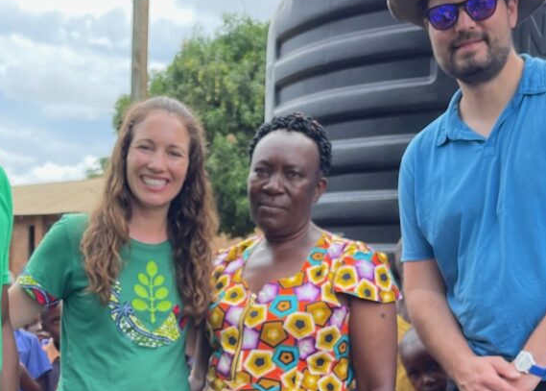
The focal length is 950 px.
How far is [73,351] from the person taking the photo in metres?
2.64

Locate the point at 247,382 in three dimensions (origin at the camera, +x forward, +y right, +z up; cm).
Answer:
(257, -7, -51)

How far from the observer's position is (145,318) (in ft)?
8.61

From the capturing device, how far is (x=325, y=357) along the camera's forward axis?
2.59 meters

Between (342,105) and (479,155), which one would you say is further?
(342,105)

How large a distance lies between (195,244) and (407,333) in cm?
112

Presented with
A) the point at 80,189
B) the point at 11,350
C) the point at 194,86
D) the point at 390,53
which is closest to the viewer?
the point at 11,350

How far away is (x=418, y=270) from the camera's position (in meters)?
2.79

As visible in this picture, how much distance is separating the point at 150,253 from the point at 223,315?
282 mm

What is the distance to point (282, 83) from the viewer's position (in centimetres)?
487

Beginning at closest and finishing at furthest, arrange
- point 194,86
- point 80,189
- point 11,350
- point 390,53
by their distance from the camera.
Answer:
point 11,350 < point 390,53 < point 194,86 < point 80,189

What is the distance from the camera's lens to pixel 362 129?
4.33 meters

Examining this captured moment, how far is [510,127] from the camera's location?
255 centimetres

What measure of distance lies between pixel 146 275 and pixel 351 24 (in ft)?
6.82

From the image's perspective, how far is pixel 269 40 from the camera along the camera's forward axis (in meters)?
5.26

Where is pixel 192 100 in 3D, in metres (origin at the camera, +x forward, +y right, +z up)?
(19.65, -1.67, 1.96)

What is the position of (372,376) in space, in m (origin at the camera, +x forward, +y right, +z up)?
(2.62, 0.27, -0.49)

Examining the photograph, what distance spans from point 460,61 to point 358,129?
5.77 feet

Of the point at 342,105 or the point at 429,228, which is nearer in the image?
the point at 429,228

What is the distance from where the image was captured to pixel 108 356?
8.45ft

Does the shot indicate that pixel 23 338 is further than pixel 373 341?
Yes

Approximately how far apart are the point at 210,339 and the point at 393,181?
175 cm

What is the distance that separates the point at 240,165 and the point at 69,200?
11.3 metres
